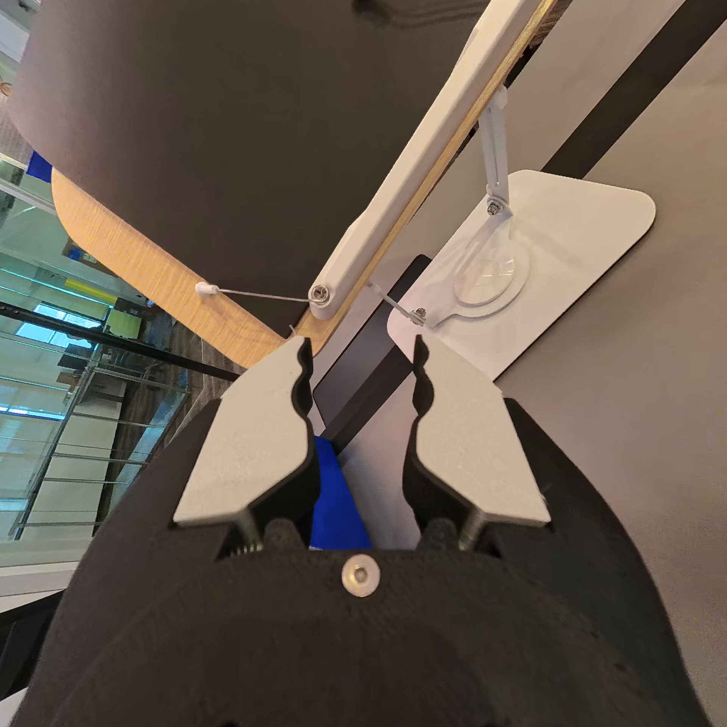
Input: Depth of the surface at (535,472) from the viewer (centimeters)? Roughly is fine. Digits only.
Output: 7
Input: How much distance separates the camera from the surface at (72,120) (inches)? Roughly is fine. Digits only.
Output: 9
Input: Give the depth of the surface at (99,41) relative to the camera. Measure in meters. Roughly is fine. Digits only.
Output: 0.22
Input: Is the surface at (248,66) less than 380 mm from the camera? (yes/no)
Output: yes
